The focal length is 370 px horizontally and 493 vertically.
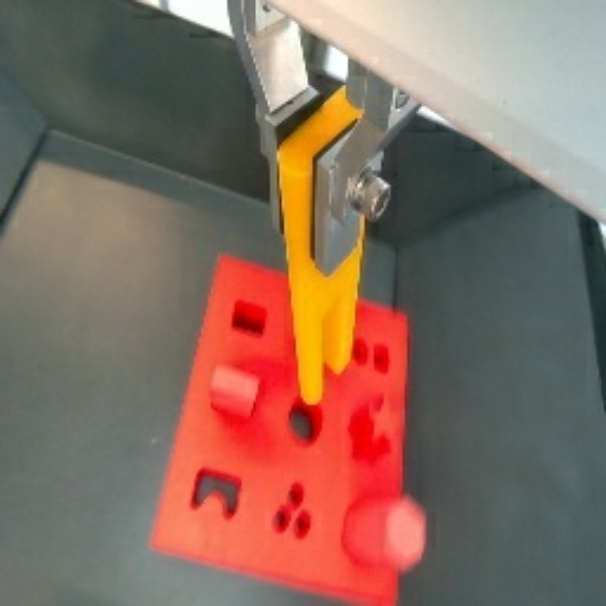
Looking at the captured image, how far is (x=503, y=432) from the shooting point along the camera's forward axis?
36.4 cm

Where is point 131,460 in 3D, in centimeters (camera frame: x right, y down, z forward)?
(-17.2, 12.4, 38.4)

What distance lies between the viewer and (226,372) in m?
0.330

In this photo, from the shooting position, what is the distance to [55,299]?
419mm

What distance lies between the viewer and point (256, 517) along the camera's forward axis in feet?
1.132

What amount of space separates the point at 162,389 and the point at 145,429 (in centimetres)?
3.6

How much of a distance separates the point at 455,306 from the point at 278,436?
24.2 centimetres

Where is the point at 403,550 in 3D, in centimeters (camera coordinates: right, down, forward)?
(7.8, 13.4, 26.4)

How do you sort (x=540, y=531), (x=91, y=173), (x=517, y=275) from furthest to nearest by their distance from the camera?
(x=91, y=173) > (x=517, y=275) > (x=540, y=531)

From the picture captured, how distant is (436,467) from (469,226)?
9.02 inches

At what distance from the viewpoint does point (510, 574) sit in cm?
32.3

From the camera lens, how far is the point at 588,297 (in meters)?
0.356

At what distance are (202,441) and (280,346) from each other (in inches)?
4.27

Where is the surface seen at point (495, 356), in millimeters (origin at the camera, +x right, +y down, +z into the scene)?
(214, 43, 393)

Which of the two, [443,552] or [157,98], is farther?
[157,98]

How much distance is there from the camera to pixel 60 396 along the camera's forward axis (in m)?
0.390

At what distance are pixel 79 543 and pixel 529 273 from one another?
1.660 ft

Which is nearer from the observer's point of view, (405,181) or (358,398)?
(358,398)

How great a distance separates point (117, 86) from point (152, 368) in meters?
0.257

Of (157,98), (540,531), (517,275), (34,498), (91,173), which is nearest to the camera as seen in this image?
(540,531)

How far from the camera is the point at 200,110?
0.444m

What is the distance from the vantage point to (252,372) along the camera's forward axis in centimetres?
38.7

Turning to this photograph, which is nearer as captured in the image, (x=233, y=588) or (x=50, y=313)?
(x=233, y=588)
